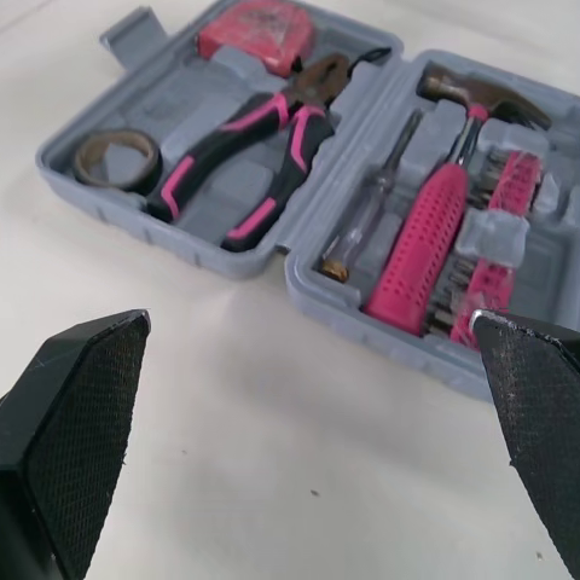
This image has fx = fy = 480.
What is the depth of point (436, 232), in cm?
21.5
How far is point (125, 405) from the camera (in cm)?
8.8
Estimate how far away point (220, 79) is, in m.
0.272
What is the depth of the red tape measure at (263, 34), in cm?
29.6
